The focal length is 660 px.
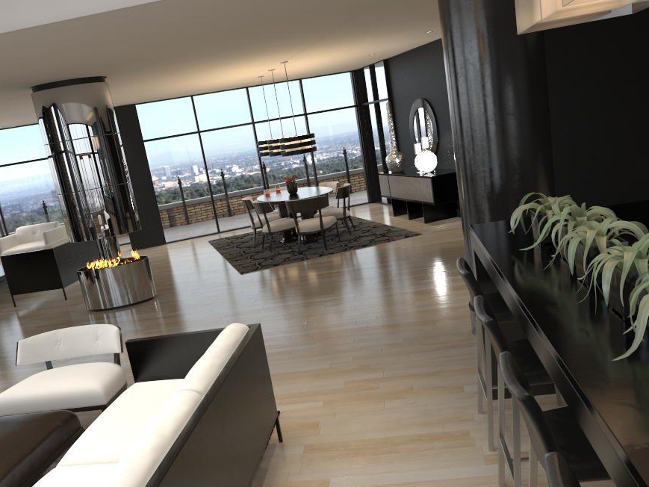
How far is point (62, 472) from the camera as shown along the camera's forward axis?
9.13 ft

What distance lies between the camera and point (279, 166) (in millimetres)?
13686

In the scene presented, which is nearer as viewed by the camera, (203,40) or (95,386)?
(95,386)

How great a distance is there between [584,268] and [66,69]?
608 cm

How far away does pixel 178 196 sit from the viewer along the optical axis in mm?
13212

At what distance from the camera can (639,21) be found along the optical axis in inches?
318

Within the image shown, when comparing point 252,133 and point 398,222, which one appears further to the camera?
point 252,133

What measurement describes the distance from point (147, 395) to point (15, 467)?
0.73 metres

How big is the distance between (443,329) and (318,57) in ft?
19.1

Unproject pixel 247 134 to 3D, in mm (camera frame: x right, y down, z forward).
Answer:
(-1546, -2184, 13431)

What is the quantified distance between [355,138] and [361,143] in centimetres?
17

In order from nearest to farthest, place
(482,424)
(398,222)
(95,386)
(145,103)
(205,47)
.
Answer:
(482,424) → (95,386) → (205,47) → (398,222) → (145,103)

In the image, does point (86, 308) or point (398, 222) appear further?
point (398, 222)

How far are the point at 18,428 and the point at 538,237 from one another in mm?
2858

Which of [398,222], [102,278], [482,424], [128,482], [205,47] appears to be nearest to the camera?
[128,482]

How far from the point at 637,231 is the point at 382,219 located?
945 cm

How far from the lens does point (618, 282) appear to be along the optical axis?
77.8 inches

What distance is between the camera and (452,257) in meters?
7.96

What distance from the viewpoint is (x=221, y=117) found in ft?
43.5

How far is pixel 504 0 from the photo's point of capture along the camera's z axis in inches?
181

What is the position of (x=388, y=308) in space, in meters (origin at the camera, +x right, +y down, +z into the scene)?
(0.61, 0.62, 6.25)

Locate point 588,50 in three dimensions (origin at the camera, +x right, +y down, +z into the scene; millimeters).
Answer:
(3172, -2304, 8188)

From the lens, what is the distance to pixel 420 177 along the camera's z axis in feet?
34.2
